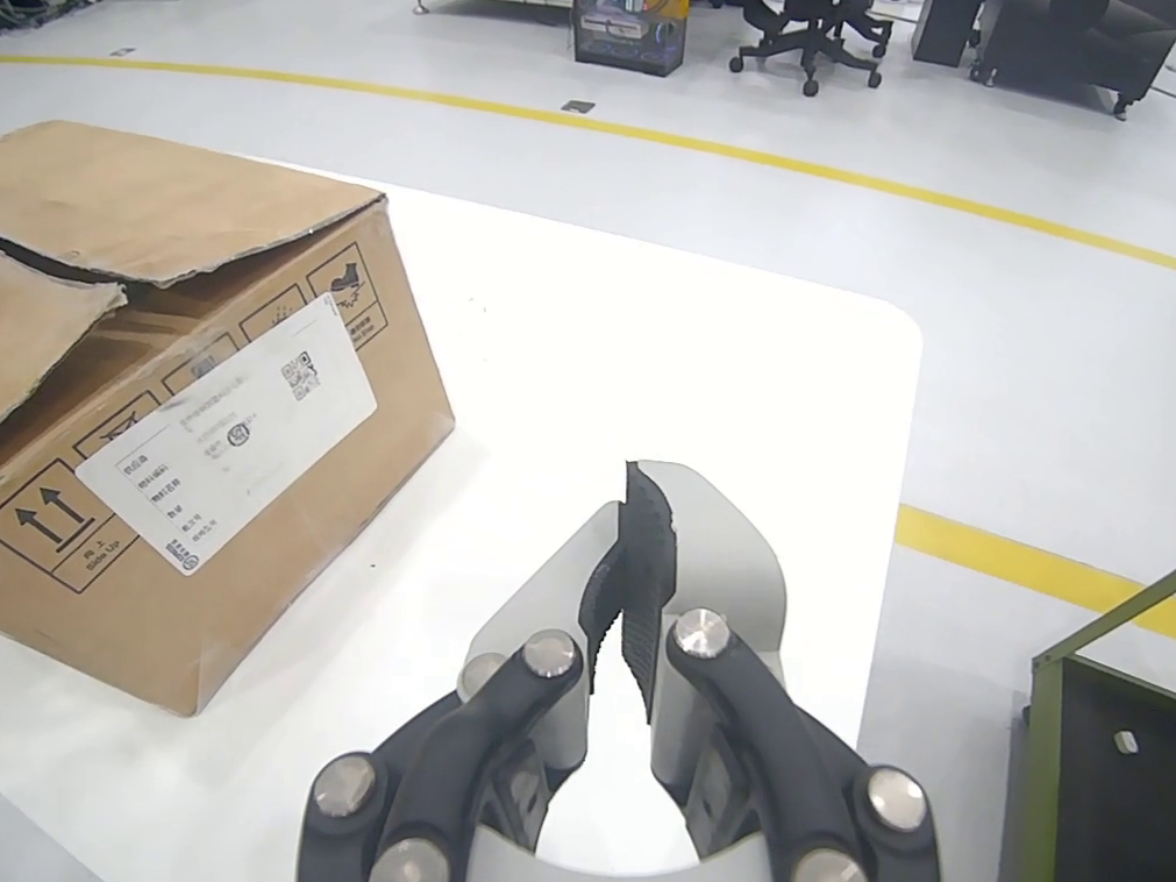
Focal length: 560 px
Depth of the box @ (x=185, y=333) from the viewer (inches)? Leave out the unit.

8.6

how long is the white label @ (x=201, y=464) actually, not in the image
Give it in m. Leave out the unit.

0.128

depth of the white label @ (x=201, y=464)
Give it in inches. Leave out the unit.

9.6

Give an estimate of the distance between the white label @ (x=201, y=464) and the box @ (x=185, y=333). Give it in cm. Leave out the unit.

5.8

